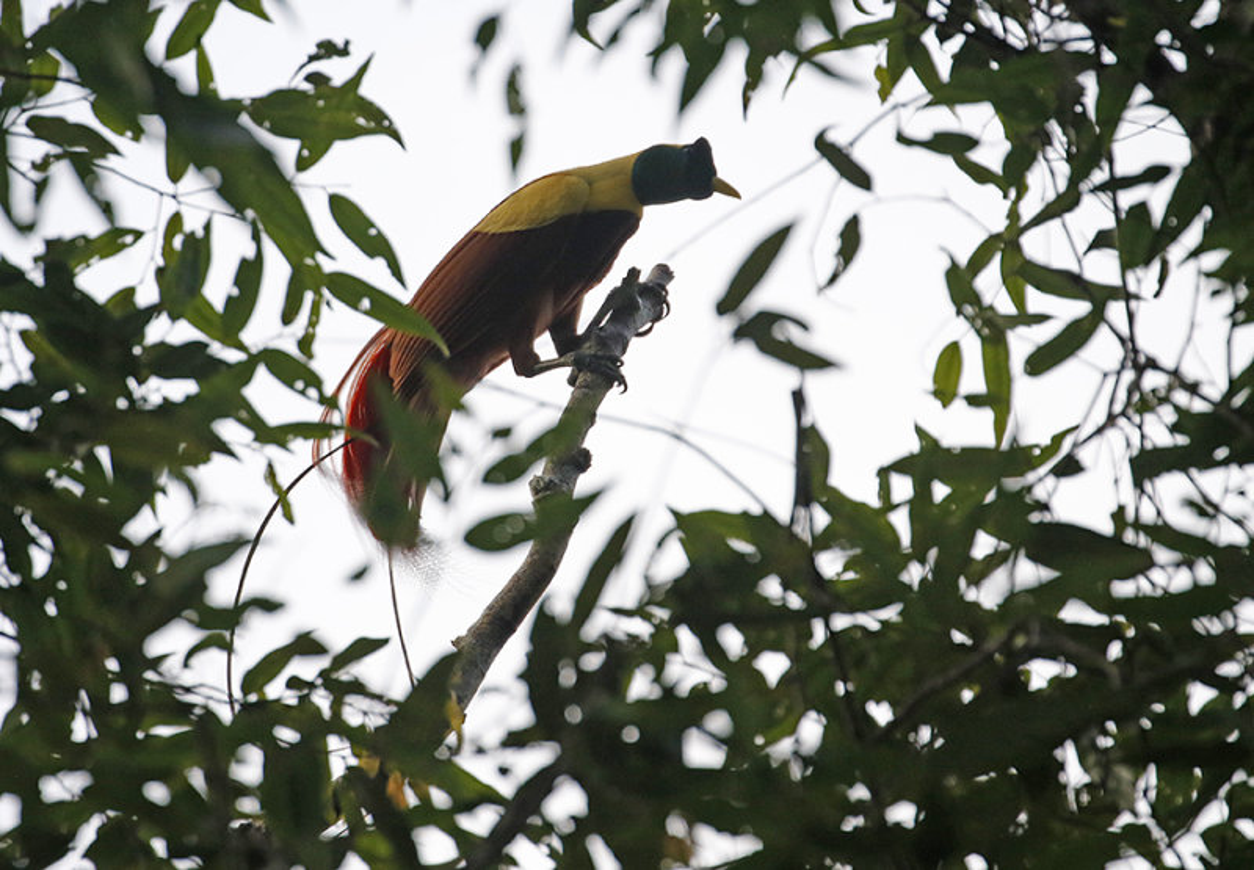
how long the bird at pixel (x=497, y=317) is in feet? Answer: 1.1 ft
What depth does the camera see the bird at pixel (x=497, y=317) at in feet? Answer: 4.1 ft
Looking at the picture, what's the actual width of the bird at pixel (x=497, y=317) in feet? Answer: 0.3 ft
